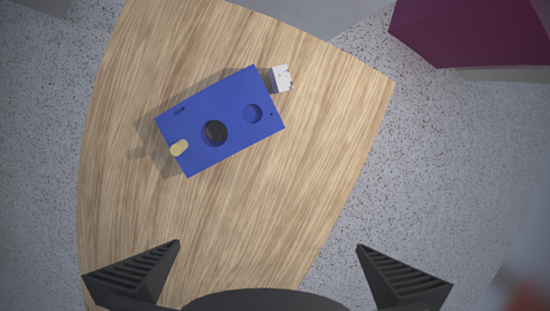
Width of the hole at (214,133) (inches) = 1.7
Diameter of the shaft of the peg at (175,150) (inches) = 0.7
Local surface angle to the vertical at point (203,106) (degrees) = 90
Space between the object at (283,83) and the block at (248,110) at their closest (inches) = 0.6
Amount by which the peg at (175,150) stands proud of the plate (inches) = 1.7
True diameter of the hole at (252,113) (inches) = 1.2
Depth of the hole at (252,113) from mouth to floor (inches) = 0.4
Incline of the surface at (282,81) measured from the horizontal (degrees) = 0
